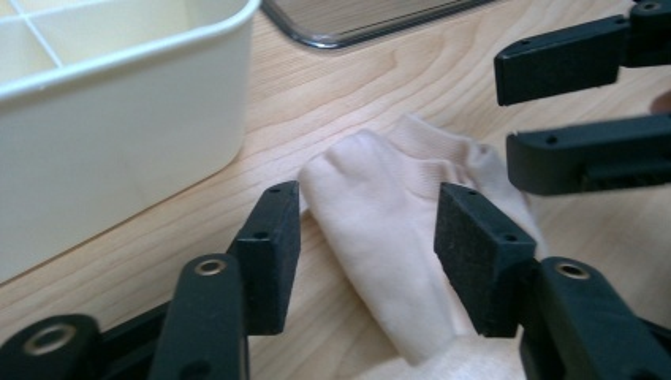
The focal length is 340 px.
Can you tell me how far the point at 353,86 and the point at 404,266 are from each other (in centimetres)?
12.8

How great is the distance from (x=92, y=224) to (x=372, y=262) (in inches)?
3.93

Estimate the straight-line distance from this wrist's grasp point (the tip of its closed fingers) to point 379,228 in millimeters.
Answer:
11

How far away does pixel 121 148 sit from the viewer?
102 millimetres

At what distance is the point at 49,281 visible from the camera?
4.80 inches

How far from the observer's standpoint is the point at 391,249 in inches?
4.61

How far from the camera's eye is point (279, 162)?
16.8 centimetres

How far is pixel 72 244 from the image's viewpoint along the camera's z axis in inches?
4.83

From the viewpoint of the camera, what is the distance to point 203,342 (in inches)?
1.98

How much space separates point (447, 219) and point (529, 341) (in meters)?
0.035

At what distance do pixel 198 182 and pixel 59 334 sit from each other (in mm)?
105

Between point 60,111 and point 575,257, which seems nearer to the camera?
point 60,111

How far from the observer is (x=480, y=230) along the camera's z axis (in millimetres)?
76

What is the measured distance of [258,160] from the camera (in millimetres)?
166

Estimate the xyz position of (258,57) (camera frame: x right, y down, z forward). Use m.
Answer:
(-0.045, -0.078, 0.202)

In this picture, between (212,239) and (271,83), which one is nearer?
(212,239)

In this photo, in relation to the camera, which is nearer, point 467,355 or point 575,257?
point 467,355

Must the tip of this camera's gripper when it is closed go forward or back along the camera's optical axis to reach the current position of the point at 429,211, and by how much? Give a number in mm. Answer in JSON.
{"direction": "forward", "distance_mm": 41}

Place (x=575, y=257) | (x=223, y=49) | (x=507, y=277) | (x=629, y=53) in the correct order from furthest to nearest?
(x=575, y=257) → (x=629, y=53) → (x=223, y=49) → (x=507, y=277)

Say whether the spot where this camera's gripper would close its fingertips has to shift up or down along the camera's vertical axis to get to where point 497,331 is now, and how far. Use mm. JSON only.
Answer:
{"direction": "down", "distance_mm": 24}

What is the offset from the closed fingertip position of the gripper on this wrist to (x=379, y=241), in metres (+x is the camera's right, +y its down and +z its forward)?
(0.005, 0.010, 0.004)

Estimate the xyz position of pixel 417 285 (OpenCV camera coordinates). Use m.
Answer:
(0.026, 0.031, 0.112)

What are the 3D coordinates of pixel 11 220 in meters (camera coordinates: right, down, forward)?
(-0.091, 0.009, 0.096)

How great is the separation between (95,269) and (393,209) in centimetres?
11.3

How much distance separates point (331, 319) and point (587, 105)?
9.70 inches

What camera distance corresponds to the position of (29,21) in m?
0.116

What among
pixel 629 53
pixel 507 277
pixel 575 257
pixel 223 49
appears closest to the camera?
pixel 507 277
